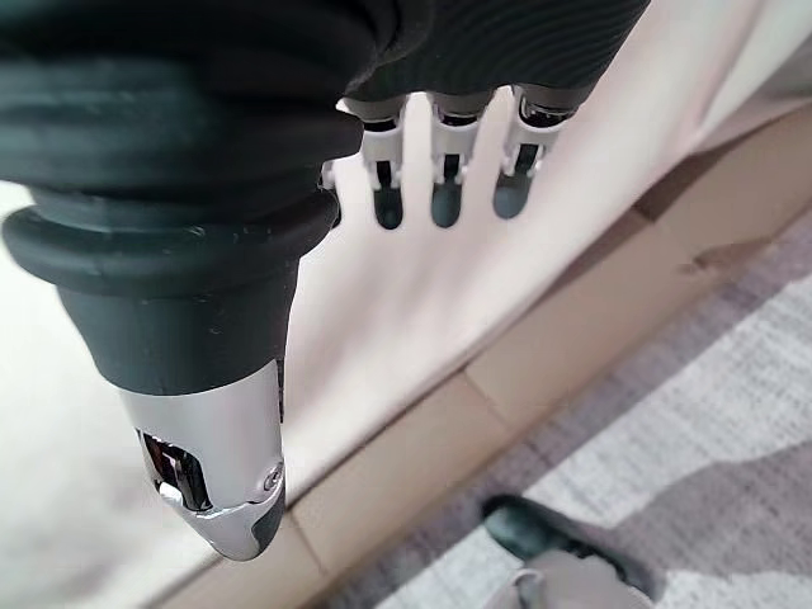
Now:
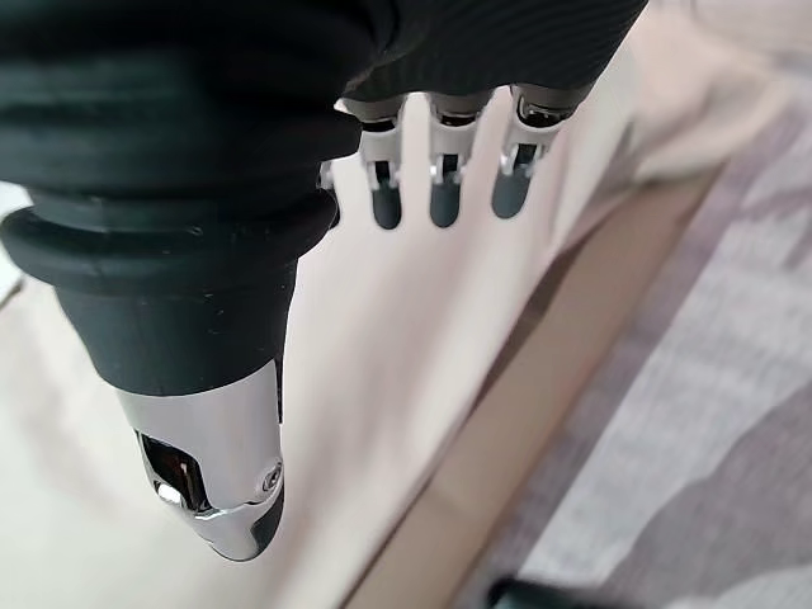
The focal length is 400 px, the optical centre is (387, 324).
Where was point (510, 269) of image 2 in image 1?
[637, 127]
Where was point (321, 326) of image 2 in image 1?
hidden
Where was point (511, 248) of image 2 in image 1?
[648, 97]
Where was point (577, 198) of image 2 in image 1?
[746, 62]
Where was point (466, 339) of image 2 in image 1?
[556, 201]
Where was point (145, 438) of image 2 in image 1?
on the gripper
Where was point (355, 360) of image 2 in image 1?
[425, 180]
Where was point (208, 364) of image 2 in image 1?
on the gripper
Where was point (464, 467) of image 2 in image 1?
[506, 354]
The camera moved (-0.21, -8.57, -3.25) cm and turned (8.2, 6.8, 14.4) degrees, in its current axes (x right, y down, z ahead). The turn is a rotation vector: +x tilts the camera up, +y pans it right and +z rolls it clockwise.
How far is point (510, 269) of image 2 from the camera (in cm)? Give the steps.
Same point in image 1: (637, 127)
Lens distortion: small
Without the rotation = (637, 127) rotated by (-8.2, -6.8, -14.4) degrees = (520, 159)
Parallax in y = 159 - 269 = -110 px
Pixels from centre = 159 - 324 = -165 px
Depth = (focal length * move down - pixels from centre * move ahead) / parallax = (400 * (-8.57) - (-165) * (-3.25)) / (-110) = (-3428 - 536.25) / (-110) = -3964.25 / (-110) = 36.0 cm
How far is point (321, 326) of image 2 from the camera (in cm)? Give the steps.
Same point in image 1: hidden, so can't triangulate
Depth by eye: about 30.5 cm
